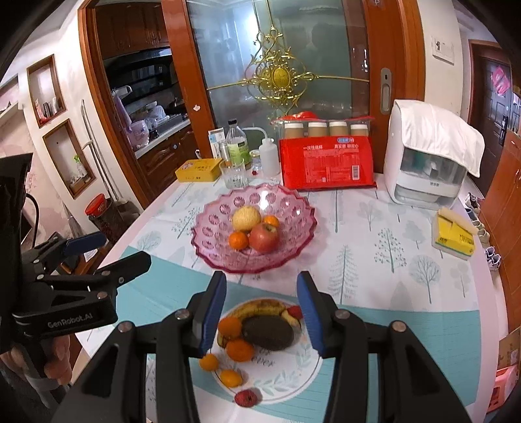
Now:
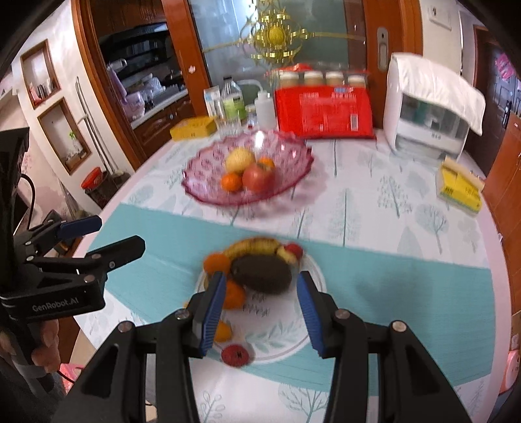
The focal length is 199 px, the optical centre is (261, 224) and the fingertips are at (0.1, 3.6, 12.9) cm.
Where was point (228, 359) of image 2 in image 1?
[240, 402]
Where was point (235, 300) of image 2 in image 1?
[245, 354]
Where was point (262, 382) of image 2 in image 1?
[269, 418]
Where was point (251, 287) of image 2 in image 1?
[259, 345]
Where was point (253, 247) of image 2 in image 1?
[261, 309]
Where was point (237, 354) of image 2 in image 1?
[248, 398]
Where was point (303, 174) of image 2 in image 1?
[307, 239]
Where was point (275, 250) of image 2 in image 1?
[280, 313]
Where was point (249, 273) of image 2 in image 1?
[257, 335]
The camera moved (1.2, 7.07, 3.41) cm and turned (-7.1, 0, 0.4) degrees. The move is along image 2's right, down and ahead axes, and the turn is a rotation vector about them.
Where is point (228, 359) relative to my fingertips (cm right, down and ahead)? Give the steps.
Match in image 1: (240, 402)
Lens distortion: large, but it has little effect on this depth
With the camera's turn undone = (240, 402) rotated by (7.1, 0, -0.4) degrees = (243, 362)
Parallax in x = 243 - 228 = 15 px
Pixels from centre = 243 - 261 = -18 px
Depth = (focal length * move right - pixels from centre * move ahead) / parallax = (199 * 1.2 - (-18) * 3.41) / 15 = (238.8 - (-61.38)) / 15 = 300.18 / 15 = 20.0 cm
Right of the camera ≈ -4.1 cm
Down from the camera ≈ 16.6 cm
From the fingertips = (right, down, depth) - fingertips = (-4.1, 16.6, 20.0) - (0.1, 3.6, 12.9) = (-4.2, 13.0, 7.1) cm
Would the fingertips close on that exact spot? no
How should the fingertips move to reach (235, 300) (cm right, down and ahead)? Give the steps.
Match in image 1: (245, 354)
Lens distortion: too large to triangulate
Depth ≈ 25.3 cm
Right of the camera ≈ -3.5 cm
Down from the camera ≈ 10.3 cm
From the fingertips = (right, down, depth) - fingertips = (-3.5, 10.3, 25.3) - (0.1, 3.6, 12.9) = (-3.6, 6.7, 12.4) cm
Would the fingertips close on that exact spot? no
